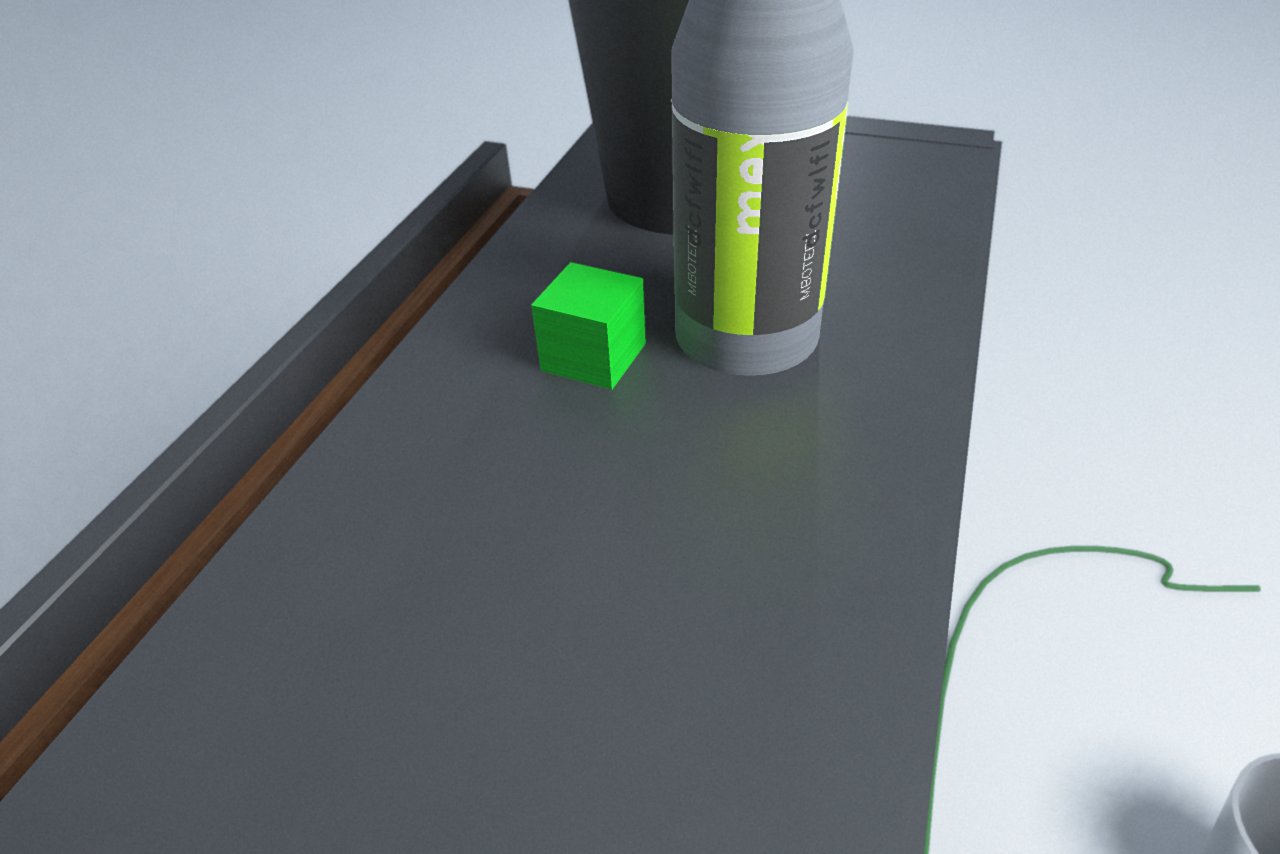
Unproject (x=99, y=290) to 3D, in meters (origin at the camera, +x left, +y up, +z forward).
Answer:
(0.656, 0.166, 1.094)

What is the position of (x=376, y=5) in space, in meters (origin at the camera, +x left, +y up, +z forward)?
(0.542, 0.866, 1.853)

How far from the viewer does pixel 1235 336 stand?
946 millimetres

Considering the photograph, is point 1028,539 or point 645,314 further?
point 1028,539

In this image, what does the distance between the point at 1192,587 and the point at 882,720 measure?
2.140 feet

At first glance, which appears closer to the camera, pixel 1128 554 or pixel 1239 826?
pixel 1239 826

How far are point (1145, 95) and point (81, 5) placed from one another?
2082mm

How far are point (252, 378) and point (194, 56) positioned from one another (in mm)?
1675

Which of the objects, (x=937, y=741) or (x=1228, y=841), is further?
(x=937, y=741)

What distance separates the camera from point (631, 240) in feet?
1.07

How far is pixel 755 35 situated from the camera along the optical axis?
0.676 ft

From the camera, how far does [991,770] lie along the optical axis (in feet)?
2.00

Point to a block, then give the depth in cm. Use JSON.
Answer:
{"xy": [590, 324], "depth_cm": 25.3}

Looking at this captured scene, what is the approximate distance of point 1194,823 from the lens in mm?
579

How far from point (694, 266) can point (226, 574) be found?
145 mm

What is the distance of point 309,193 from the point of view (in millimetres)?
1259

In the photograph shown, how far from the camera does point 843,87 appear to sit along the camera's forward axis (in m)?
0.22

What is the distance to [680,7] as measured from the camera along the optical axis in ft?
0.88
